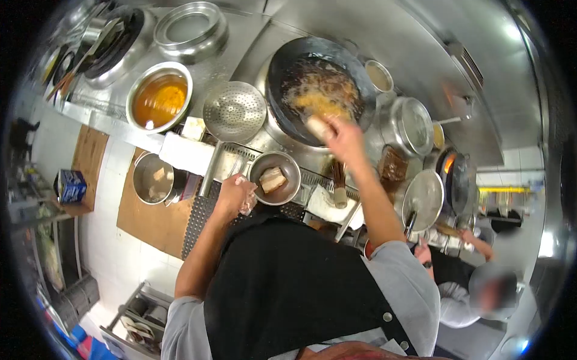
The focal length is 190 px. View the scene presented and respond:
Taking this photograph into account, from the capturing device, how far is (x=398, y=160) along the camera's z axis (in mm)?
965

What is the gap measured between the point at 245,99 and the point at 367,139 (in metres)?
0.670

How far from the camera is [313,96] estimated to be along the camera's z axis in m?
0.635

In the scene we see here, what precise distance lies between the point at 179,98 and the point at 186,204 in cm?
97.7

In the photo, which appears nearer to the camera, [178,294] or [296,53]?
[178,294]

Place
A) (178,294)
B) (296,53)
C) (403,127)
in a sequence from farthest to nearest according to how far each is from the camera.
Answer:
(403,127) > (296,53) > (178,294)

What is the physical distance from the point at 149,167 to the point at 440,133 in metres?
1.832

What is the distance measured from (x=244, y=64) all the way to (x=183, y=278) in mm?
903

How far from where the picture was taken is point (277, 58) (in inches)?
22.75

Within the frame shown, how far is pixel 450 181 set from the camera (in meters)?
0.926

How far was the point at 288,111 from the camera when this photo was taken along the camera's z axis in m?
0.603

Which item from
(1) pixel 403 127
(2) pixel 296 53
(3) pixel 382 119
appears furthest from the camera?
(3) pixel 382 119

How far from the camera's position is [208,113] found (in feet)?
2.070

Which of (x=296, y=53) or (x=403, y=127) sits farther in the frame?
(x=403, y=127)

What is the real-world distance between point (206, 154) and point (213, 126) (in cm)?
11.6

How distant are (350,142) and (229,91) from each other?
0.519m

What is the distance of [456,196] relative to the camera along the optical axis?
937 mm

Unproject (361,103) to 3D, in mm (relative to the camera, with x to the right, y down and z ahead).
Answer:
(302, -320, 690)

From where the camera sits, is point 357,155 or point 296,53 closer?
point 357,155

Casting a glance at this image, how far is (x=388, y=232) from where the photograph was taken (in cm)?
40.9

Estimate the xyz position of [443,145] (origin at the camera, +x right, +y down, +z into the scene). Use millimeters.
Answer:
(1085, -245, 958)

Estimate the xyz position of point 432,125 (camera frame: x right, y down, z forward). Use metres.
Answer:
(0.915, -0.353, 0.887)

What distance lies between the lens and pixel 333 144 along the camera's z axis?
44.4cm
